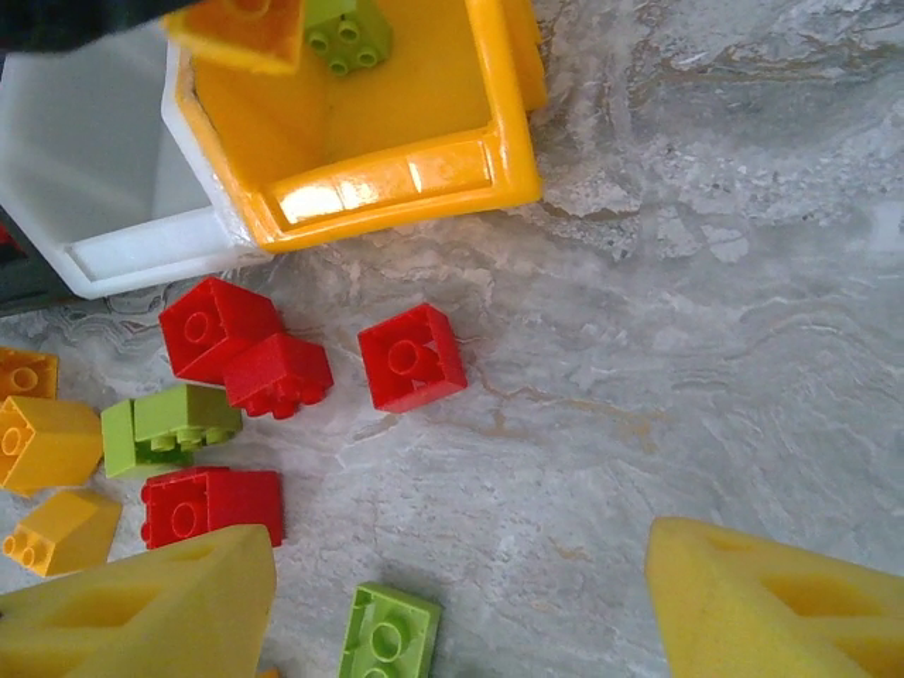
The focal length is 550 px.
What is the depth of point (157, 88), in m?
0.326
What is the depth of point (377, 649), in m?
0.197
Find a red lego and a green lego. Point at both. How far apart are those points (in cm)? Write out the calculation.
Red lego: at (411, 356), depth: about 21.2 cm
Green lego: at (391, 636), depth: about 19.9 cm
Difference across the image: about 10.1 cm
Depth difference = 21.2 - 19.9 = 1.3 cm
Straight-line distance = sqrt(difference across the image^2 + depth difference^2) = sqrt(10.1^2 + 1.3^2) = 10.2 cm
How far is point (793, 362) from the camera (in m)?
0.175
